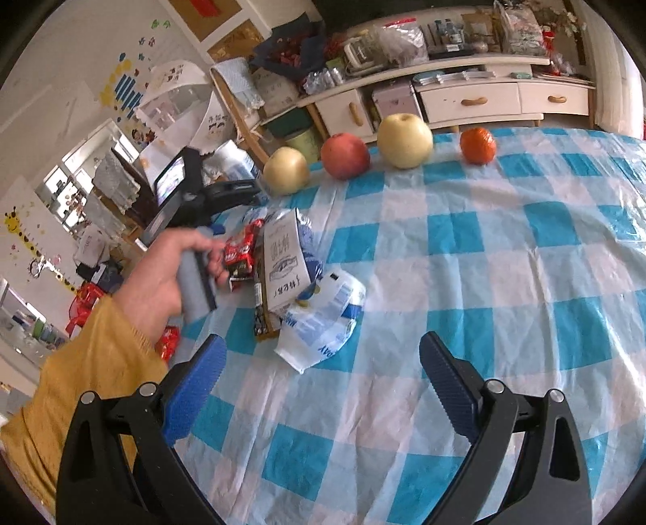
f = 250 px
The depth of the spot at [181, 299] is 0.209 m.
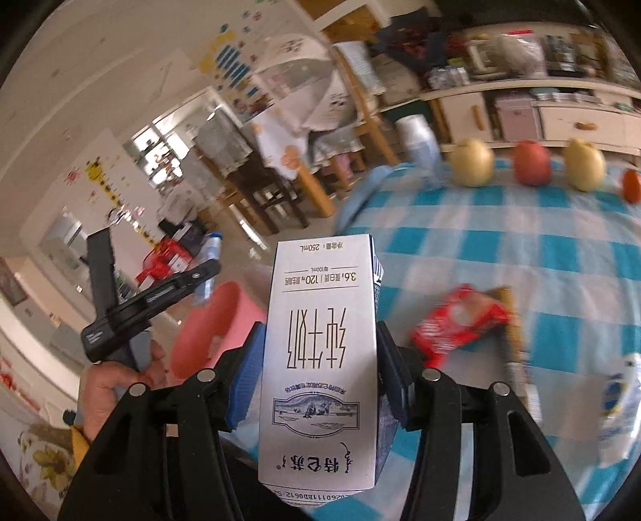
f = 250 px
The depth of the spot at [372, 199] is 0.488 m.
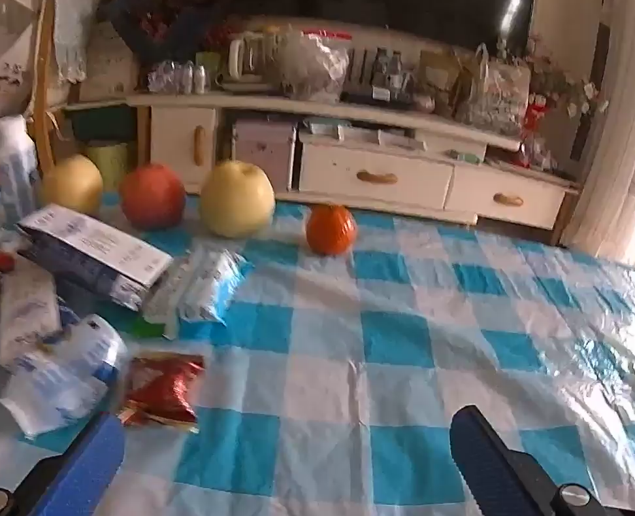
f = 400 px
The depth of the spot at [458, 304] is 0.361 m.
